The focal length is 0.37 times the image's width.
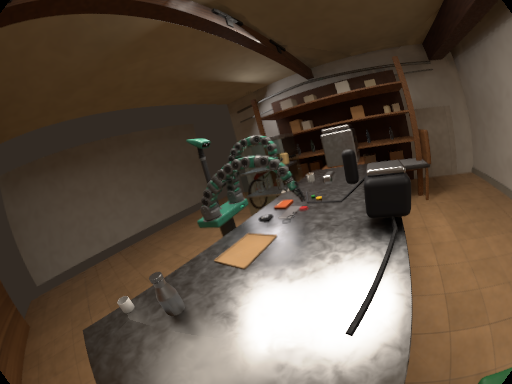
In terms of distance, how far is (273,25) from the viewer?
74.09 inches

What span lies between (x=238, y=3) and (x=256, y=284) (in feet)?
8.28

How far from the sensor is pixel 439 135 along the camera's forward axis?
101.05 inches

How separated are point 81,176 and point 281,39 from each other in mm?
5978

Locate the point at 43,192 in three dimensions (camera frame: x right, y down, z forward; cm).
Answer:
(-577.8, 1.4, 272.8)

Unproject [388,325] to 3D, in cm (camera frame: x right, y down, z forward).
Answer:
(35.5, 35.8, 32.4)

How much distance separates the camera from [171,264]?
2.71m

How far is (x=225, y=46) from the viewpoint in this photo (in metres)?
2.22

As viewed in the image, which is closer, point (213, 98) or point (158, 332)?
point (158, 332)

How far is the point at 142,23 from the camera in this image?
1130mm

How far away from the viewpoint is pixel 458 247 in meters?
1.08

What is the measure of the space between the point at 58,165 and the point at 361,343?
655.7 cm

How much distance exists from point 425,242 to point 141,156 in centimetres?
719.1

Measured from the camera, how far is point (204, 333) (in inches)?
18.97

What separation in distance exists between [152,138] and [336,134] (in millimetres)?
5870

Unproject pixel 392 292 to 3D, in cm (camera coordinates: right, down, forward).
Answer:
(42.9, 31.6, 42.2)

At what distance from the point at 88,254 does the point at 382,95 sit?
8437 mm

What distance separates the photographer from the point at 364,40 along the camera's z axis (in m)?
2.36

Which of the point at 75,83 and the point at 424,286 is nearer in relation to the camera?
the point at 424,286

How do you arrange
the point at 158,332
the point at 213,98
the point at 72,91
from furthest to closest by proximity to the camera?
the point at 213,98 > the point at 72,91 > the point at 158,332

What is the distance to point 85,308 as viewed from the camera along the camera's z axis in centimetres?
159.6

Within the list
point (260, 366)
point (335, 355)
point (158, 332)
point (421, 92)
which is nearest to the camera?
point (335, 355)

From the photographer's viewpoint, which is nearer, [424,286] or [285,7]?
[424,286]
